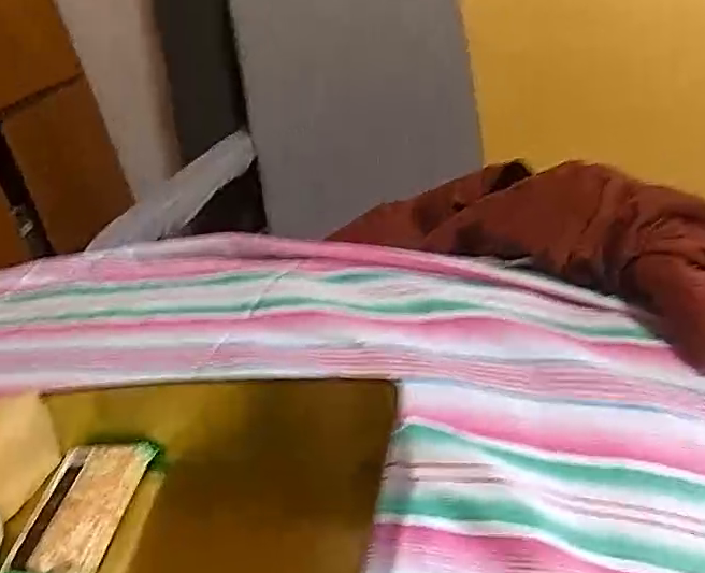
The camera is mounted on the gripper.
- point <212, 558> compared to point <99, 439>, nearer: Point <212, 558>
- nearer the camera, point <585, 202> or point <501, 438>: Point <501, 438>
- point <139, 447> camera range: 34 cm
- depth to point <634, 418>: 33 cm
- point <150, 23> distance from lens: 134 cm
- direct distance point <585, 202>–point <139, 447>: 34 cm
